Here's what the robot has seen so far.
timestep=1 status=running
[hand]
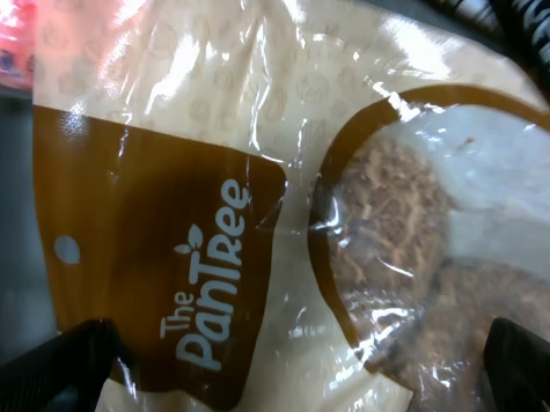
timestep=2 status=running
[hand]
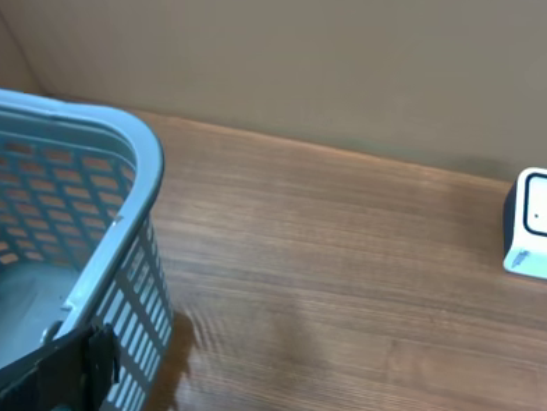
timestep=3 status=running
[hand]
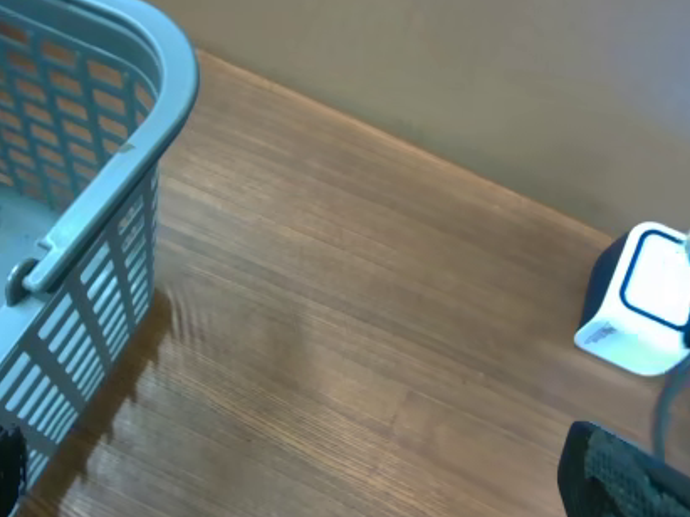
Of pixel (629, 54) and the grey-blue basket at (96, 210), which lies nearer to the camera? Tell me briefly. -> Should be the grey-blue basket at (96, 210).
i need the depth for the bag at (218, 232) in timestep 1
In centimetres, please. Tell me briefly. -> Roughly 10.0 cm from the viewpoint.
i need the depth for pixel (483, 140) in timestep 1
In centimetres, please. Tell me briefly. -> Around 10.1 cm.
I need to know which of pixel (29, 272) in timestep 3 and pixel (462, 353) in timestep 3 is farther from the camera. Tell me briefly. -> That would be pixel (462, 353) in timestep 3.
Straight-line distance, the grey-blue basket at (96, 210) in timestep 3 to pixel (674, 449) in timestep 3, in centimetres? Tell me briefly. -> I'd say 56.3 cm.
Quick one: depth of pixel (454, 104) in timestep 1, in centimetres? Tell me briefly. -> 10.3 cm.
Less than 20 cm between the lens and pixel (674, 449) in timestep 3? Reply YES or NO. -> NO
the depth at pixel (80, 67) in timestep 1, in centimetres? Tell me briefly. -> The depth is 10.5 cm.
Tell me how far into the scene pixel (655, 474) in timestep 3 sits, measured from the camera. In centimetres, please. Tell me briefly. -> 7.7 cm, roughly.
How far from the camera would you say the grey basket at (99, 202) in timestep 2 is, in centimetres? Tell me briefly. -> It's 44.2 cm away.
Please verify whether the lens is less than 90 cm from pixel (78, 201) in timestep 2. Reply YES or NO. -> YES
